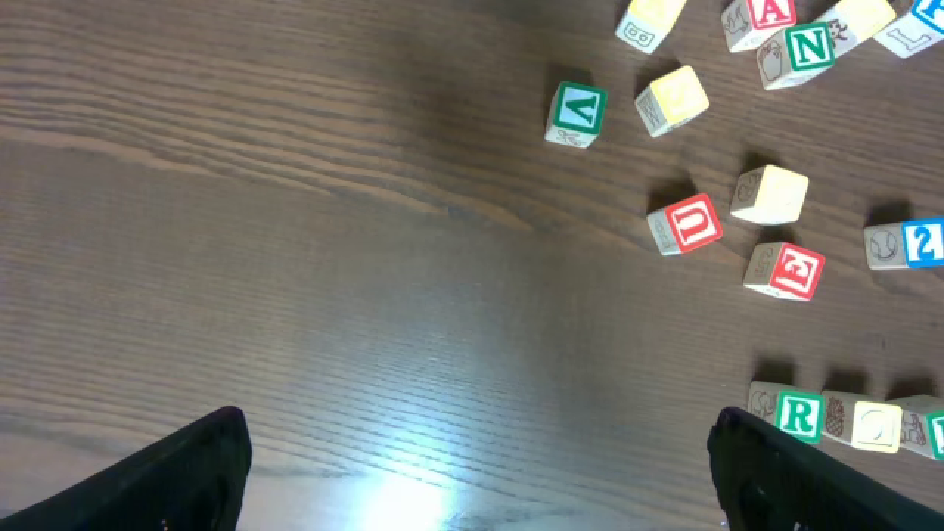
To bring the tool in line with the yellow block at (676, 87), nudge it right.
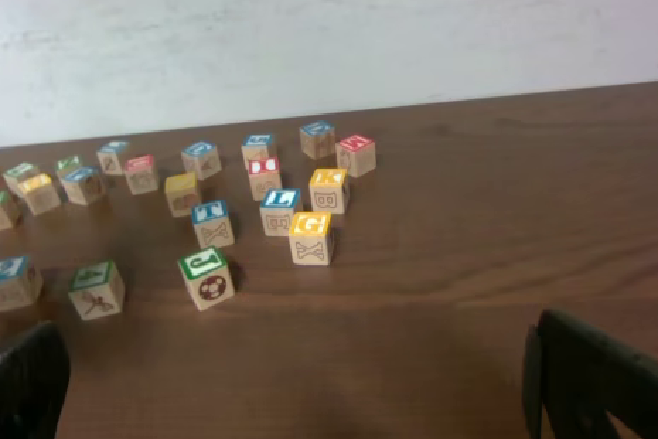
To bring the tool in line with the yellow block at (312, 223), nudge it right.
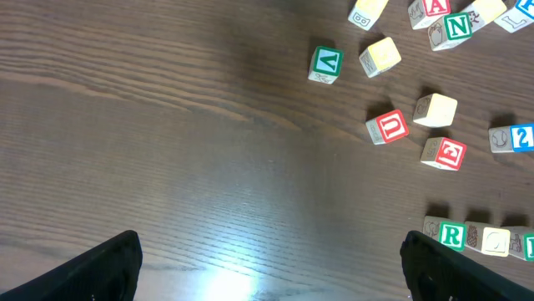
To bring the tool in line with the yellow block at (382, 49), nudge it right.
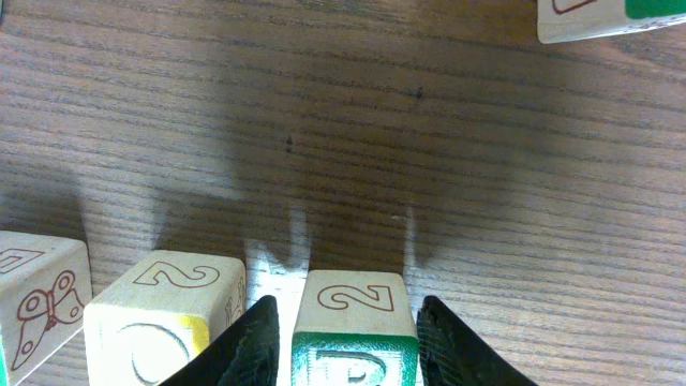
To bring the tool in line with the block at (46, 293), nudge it left.
